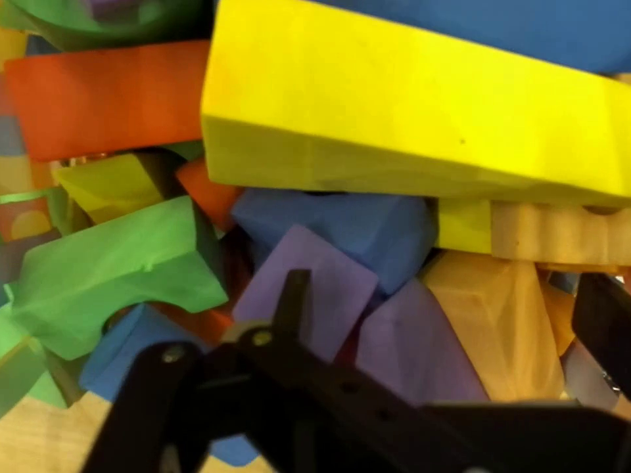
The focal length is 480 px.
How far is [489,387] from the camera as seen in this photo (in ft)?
0.648

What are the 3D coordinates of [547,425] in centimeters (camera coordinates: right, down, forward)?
(4.3, 3.5, 8.5)

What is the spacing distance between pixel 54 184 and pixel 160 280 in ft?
0.258

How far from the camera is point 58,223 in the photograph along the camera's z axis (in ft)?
0.806

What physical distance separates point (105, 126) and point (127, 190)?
3.7 centimetres

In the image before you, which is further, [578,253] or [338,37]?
[578,253]

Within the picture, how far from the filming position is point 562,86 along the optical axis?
0.140 meters

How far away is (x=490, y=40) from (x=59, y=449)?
338mm

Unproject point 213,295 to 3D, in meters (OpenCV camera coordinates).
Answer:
(-0.046, 0.027, 0.225)

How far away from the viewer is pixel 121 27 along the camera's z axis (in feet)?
0.589

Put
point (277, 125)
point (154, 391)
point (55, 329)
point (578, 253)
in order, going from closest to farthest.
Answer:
point (154, 391) < point (277, 125) < point (578, 253) < point (55, 329)

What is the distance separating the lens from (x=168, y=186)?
23.3 centimetres

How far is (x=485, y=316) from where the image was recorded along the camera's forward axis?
0.600ft

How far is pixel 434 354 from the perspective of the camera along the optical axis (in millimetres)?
189

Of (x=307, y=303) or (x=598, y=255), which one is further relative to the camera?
(x=598, y=255)

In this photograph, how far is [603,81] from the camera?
0.143 meters

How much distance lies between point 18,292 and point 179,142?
0.304 feet

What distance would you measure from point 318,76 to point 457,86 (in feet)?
0.132

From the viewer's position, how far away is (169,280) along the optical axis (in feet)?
0.699

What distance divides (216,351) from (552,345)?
15.5cm

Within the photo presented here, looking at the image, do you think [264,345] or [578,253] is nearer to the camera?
[264,345]

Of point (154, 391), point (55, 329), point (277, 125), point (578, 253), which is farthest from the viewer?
point (55, 329)

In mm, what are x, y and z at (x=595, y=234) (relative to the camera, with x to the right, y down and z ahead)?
(106, -1, 174)
